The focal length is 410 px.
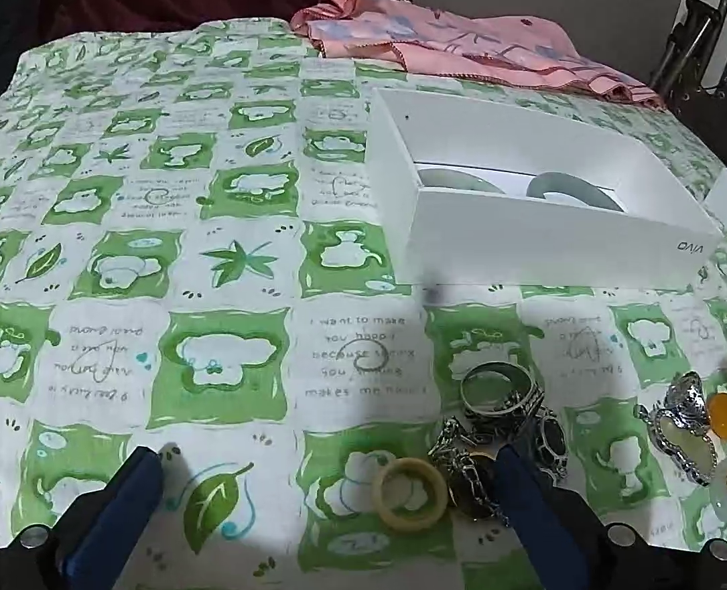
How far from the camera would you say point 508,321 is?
0.513 ft

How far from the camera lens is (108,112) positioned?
25.5 cm

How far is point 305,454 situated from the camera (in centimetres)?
11.2

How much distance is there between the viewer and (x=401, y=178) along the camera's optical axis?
0.490 ft

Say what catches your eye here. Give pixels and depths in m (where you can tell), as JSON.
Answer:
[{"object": "white box", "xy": [556, 240], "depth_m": 0.153}, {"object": "counter", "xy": [220, 254], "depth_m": 0.161}, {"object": "cream ring", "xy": [408, 493]}]

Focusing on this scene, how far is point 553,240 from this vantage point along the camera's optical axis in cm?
15.3

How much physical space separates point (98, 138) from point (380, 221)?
20.7 centimetres

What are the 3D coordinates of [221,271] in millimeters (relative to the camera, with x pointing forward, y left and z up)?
(155, 55, 10)

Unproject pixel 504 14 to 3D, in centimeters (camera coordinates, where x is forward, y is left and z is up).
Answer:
(63.7, -28.5, 55.4)

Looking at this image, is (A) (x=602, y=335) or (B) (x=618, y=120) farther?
(B) (x=618, y=120)

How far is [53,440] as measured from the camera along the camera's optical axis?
0.325 feet

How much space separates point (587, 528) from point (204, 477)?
0.100m

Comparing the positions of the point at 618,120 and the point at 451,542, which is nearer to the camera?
the point at 451,542

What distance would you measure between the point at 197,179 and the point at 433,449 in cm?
17.1

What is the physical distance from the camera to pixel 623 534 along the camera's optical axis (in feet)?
0.205

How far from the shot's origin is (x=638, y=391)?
0.141 metres

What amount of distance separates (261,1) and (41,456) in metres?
0.553

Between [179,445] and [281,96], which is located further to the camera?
[281,96]
